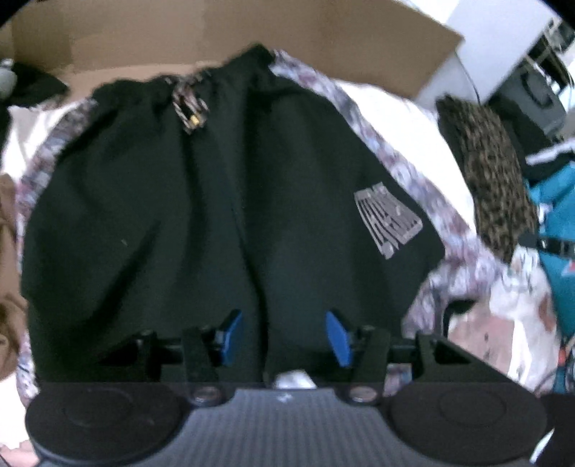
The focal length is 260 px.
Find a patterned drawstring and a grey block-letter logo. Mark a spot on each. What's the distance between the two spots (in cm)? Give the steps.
Patterned drawstring: at (189, 108), depth ≈ 29.1 cm
Grey block-letter logo: at (390, 219), depth ≈ 31.4 cm
Offset in the image plane ≈ 29.6 cm
Depth offset = 31.4 - 29.1 = 2.3 cm
Total distance = √(offset in the image plane² + depth offset²) = √(29.6² + 2.3²) = 29.7 cm
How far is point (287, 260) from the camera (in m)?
0.258
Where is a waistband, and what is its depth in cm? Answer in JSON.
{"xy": [216, 72], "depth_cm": 32.8}
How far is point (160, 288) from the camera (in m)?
0.221
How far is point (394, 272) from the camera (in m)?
0.285
